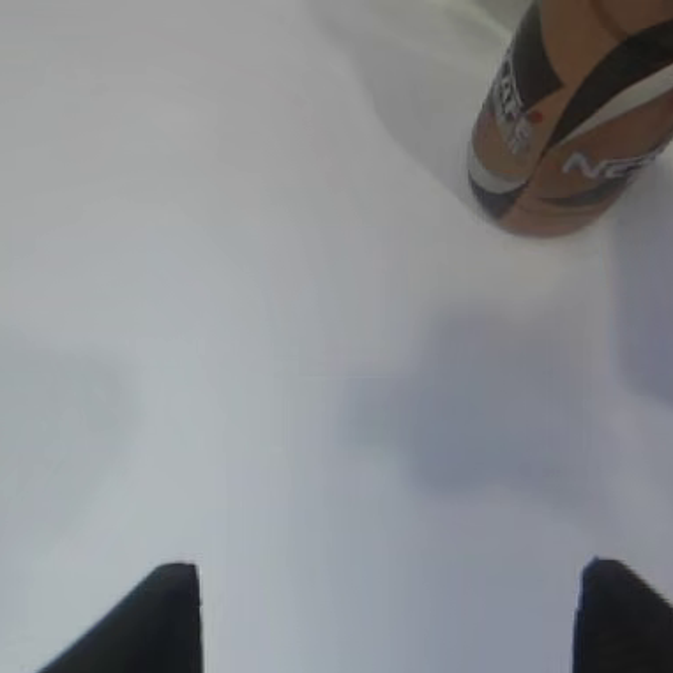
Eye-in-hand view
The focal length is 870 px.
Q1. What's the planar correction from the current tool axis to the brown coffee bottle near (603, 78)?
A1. 5.8 centimetres right and 6.8 centimetres up

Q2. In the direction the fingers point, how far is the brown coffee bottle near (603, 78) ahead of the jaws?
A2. 14.7 centimetres

